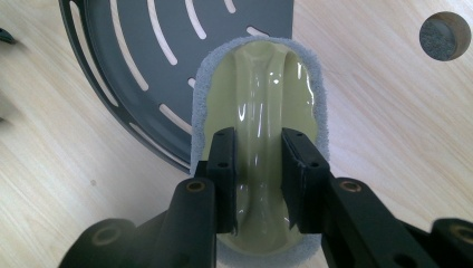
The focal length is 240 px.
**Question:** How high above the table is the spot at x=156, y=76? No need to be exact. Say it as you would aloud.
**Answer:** Zero centimetres.

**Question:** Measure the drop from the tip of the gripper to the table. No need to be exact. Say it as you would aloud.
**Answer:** Fourteen centimetres.

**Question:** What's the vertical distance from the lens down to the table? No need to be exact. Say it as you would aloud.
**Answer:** Twenty-five centimetres.

